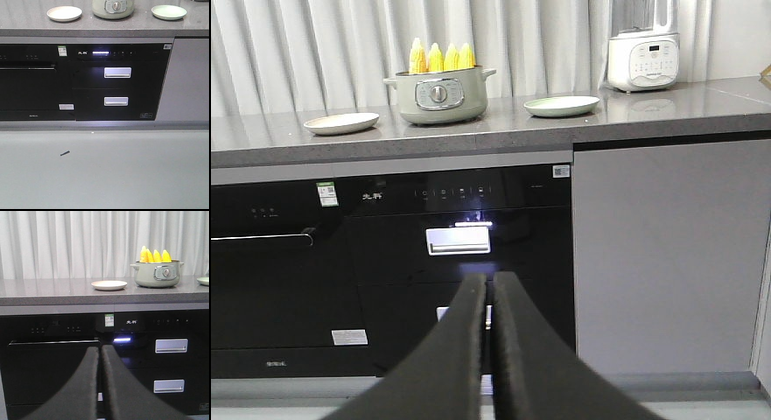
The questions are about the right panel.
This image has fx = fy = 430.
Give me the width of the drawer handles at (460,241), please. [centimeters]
7.3

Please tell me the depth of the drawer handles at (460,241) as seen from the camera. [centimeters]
113.4

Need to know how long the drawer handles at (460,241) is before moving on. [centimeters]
16.6

